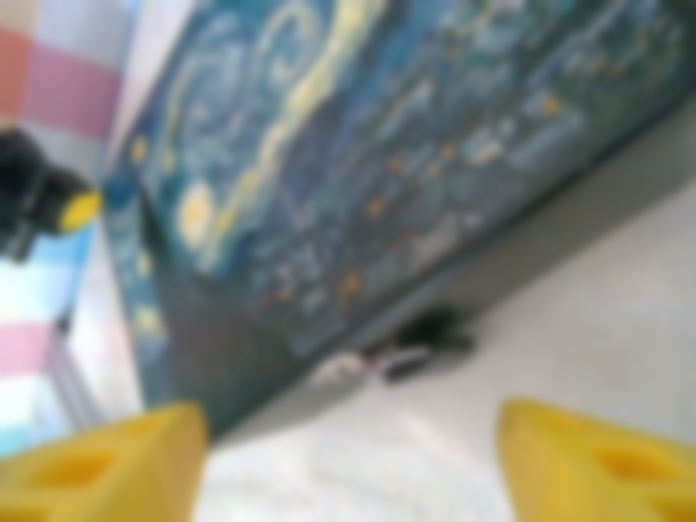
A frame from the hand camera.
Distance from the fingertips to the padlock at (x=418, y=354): 7.0 cm.
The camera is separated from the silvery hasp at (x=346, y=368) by 14.5 cm.
